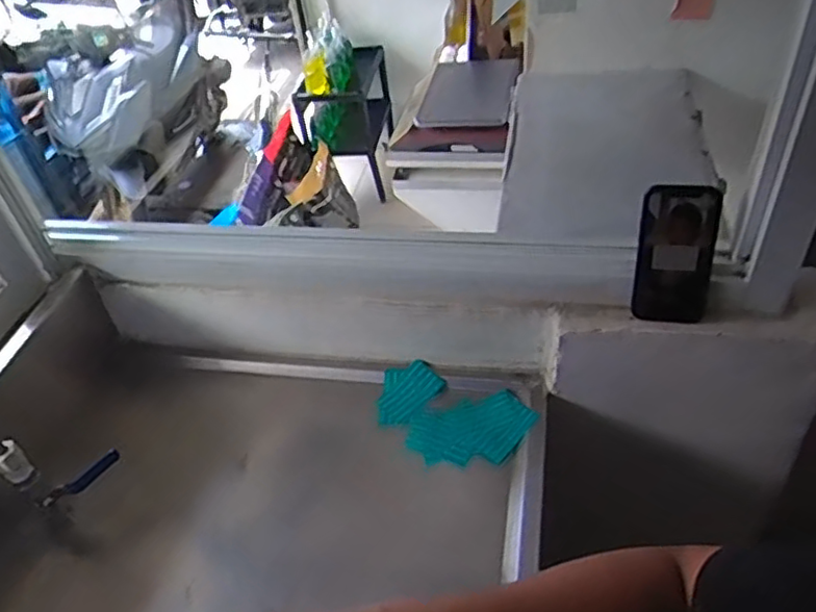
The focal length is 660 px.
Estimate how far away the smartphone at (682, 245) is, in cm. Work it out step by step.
Opposite edges: (684, 184), (668, 321)
True span across the view ≈ 14.6 cm
Span in the image = sqrt((684 - 668)^2 + (321 - 184)^2) = 138 px
Depth = focal length * true span / span in the image = 660 * 14.6 / 138 = 69.8 cm
